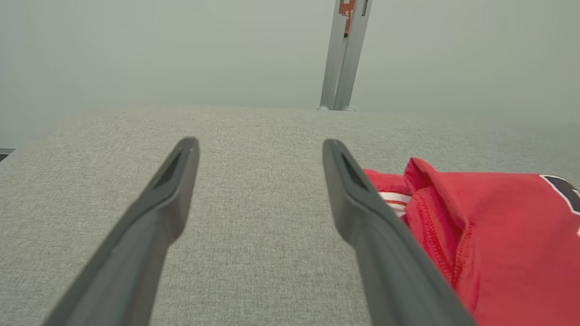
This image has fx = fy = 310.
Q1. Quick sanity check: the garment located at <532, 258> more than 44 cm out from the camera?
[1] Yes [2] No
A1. 2

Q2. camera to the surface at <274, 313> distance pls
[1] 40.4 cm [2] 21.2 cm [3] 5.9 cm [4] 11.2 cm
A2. 2

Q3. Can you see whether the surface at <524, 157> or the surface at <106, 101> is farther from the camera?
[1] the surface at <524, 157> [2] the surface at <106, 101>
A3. 2

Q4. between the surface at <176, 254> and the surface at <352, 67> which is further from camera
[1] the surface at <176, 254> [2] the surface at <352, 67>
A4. 2

